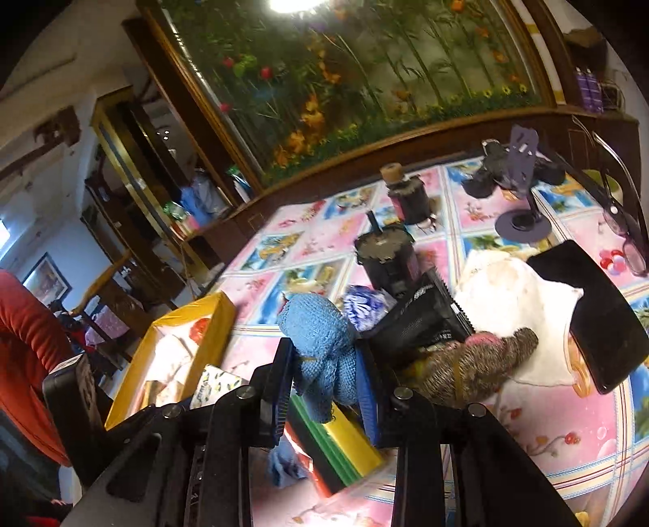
Locate a blue knitted cloth with one point.
Answer:
column 321, row 337
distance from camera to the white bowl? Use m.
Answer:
I don't see a white bowl.
